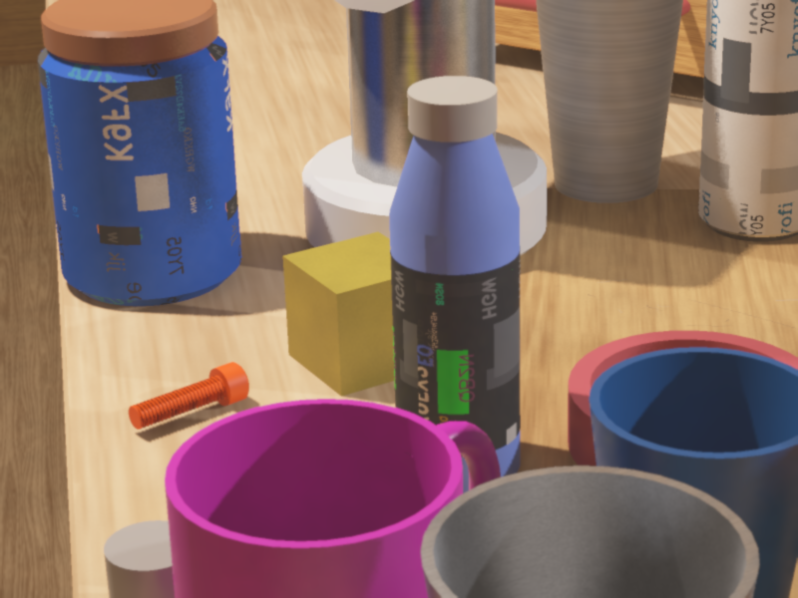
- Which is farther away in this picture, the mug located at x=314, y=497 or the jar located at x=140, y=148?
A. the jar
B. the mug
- A
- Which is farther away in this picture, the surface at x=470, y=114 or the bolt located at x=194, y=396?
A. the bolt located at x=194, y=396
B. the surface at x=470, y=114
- A
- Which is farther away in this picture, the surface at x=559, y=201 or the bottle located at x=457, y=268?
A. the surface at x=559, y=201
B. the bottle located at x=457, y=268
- A
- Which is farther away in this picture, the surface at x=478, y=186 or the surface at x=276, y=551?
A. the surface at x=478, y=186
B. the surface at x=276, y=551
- A
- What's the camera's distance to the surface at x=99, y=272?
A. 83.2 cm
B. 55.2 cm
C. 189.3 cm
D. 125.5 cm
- A
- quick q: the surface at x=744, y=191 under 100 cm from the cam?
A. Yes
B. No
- A
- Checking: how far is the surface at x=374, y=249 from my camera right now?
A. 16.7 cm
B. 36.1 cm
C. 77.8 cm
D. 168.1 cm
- C
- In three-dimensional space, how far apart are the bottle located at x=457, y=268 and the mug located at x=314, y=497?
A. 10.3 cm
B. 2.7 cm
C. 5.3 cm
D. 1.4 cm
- A
